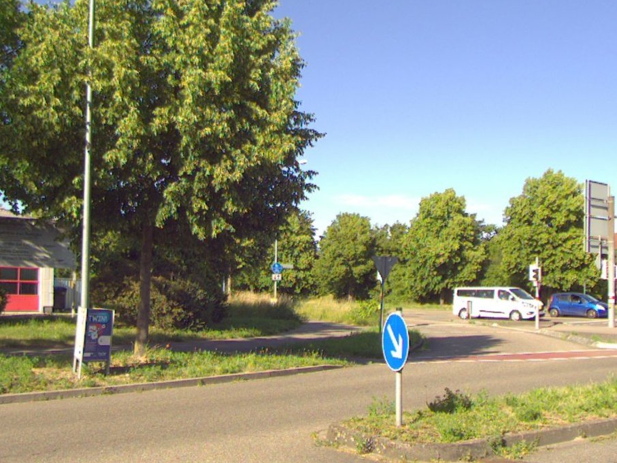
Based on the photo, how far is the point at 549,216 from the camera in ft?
211

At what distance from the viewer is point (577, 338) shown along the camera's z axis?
81.2ft

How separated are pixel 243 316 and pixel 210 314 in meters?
1.63

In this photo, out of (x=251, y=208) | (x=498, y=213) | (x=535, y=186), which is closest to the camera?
(x=251, y=208)

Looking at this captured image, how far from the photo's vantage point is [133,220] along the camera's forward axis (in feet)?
50.3

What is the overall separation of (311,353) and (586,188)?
24.0 meters

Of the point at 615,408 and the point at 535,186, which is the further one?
the point at 535,186

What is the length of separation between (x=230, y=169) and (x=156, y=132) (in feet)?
5.53

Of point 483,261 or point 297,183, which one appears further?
point 483,261

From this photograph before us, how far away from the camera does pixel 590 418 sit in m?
8.11

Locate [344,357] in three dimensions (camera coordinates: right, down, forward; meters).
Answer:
(0.84, 2.99, 16.64)

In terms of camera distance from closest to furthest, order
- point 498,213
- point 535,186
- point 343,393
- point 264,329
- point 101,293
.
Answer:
point 343,393, point 101,293, point 264,329, point 535,186, point 498,213

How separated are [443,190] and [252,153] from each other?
6247cm

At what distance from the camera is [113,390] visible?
33.4 ft

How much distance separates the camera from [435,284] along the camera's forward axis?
72.1 metres

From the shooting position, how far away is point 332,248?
7968 cm

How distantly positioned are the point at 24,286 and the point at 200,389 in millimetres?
23406

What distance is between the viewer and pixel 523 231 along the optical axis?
6322 cm

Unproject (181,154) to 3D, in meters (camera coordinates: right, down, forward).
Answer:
(-2.34, -1.35, 12.14)

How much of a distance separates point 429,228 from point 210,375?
61.3m

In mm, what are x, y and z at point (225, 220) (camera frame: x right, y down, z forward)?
(-1834, -230, 14591)

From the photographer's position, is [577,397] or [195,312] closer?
[577,397]

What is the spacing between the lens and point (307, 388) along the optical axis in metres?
11.0
